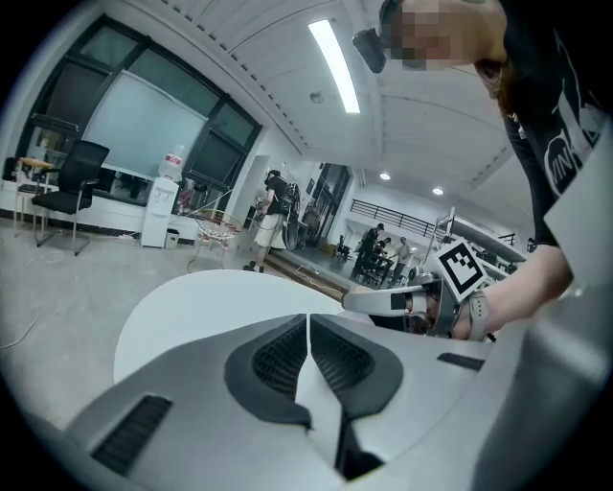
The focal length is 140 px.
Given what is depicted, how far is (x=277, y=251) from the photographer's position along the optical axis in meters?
3.269

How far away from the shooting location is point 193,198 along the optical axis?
6.721 ft

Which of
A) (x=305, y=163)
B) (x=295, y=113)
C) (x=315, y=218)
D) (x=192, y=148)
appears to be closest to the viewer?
(x=192, y=148)

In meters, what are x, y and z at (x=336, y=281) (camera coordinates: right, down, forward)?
(0.569, 0.696, 2.661)

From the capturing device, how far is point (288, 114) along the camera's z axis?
2.264m

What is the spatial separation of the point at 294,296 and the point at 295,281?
6.553 feet

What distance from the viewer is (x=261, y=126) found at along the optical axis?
7.939ft

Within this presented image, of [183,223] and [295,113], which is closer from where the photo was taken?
[183,223]

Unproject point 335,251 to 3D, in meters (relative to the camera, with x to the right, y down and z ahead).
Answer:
(0.983, 0.236, 4.816)

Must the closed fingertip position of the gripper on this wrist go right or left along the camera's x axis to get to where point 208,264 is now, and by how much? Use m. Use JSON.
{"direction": "left", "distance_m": 1.299}

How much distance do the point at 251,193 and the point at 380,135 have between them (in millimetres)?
2270

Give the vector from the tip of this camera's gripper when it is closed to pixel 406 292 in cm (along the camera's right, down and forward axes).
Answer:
(11.1, 0.4, 3.8)

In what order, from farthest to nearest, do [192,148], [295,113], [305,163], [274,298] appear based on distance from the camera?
[305,163] → [295,113] → [192,148] → [274,298]

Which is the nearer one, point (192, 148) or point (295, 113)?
point (192, 148)

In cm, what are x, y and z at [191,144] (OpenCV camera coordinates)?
(-179.7, -156.6, 162.0)

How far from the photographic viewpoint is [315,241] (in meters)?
4.758

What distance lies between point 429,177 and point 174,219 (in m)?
4.346

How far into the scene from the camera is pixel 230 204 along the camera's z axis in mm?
2484

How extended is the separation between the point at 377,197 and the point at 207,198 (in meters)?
4.745

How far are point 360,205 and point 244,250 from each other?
3910 mm

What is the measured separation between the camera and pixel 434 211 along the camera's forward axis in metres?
3.751

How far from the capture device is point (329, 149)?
301.7 cm

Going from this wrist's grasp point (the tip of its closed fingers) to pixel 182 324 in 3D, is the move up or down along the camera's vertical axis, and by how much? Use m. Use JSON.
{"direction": "down", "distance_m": 0.069}

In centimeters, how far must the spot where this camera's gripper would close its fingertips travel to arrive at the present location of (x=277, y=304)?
29.7

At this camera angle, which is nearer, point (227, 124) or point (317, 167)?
point (227, 124)

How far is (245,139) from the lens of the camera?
240.4cm

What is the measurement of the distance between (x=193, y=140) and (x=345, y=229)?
456.2cm
